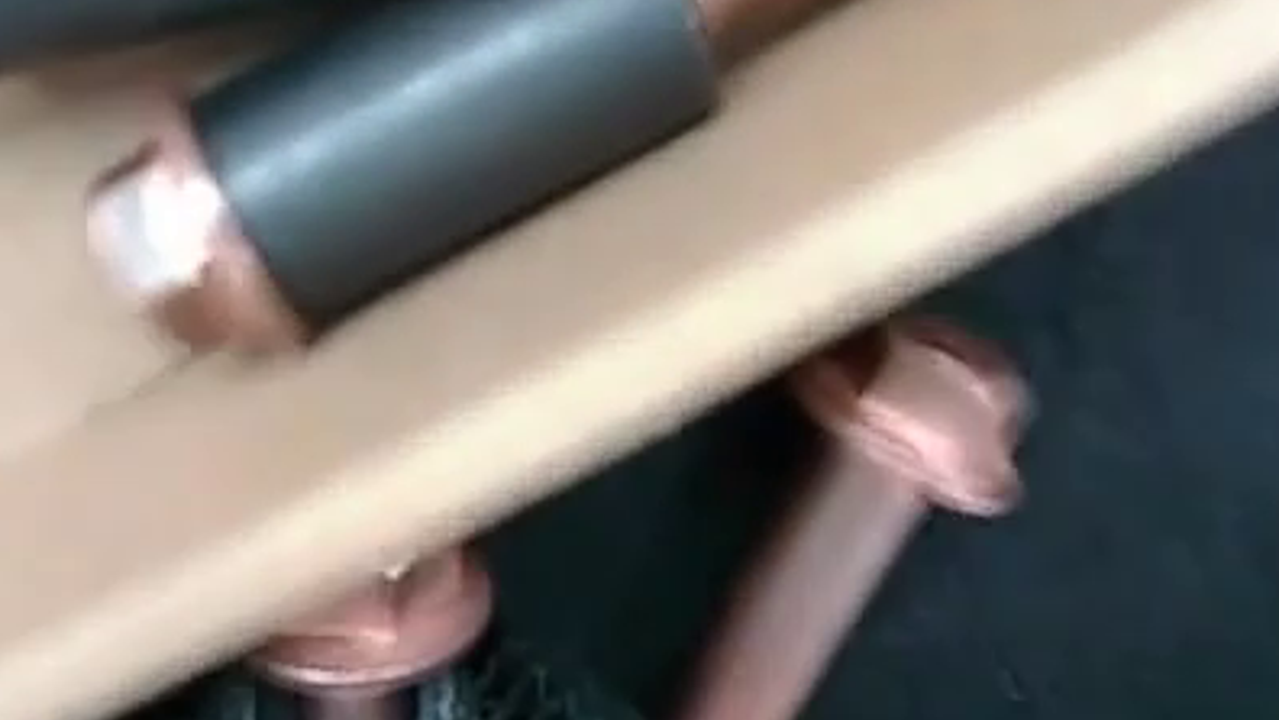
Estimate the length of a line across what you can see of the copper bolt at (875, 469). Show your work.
Actual size: about 3.7 cm
Endpoints: (705, 652), (987, 350)
Apparent size = sqrt((987 - 705)^2 + (652 - 350)^2) = 413 px
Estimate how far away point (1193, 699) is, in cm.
13.5
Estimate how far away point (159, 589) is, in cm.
8.6
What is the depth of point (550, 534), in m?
0.134
